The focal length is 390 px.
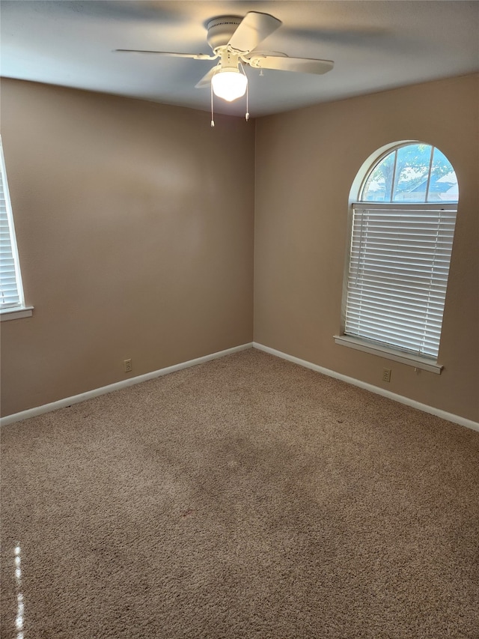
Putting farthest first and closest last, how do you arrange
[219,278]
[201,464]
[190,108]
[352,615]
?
1. [219,278]
2. [190,108]
3. [201,464]
4. [352,615]

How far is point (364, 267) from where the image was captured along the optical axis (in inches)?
137

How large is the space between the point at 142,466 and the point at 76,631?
104 centimetres

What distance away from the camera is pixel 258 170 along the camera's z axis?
4117mm

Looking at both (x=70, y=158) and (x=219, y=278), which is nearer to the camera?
(x=70, y=158)

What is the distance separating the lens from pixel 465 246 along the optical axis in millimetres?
2777

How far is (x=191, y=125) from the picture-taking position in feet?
11.7

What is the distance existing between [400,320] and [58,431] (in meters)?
2.86

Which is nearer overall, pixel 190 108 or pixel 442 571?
pixel 442 571

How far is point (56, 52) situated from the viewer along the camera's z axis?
212 centimetres

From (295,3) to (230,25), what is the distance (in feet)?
0.95

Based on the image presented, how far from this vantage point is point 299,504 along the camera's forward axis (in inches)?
88.2

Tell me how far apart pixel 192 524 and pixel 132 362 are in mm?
1866

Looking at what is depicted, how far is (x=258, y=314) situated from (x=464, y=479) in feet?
8.56

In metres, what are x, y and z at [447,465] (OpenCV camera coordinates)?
(1.35, 0.95, 2.56)

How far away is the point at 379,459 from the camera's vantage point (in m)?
2.63

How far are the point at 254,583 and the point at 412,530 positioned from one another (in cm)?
89

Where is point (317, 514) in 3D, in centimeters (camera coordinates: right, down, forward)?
(43, 107, 217)

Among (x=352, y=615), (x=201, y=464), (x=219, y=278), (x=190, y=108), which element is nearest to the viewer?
(x=352, y=615)

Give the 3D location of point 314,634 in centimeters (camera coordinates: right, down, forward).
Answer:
(30, 125, 157)

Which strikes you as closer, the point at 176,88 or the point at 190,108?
the point at 176,88

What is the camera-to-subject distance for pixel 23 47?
2.05 meters

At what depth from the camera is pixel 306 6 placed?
1.62 meters
